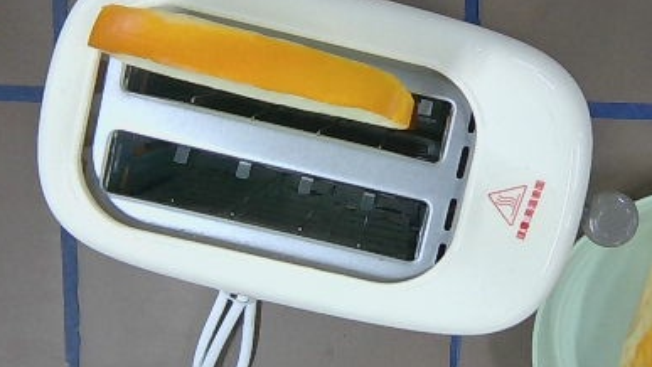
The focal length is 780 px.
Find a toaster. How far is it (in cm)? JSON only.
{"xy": [432, 226], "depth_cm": 31.8}
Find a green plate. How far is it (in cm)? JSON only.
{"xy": [582, 324], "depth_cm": 49.0}
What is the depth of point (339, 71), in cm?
23.6
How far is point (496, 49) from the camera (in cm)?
31.0
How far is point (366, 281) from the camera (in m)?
0.32
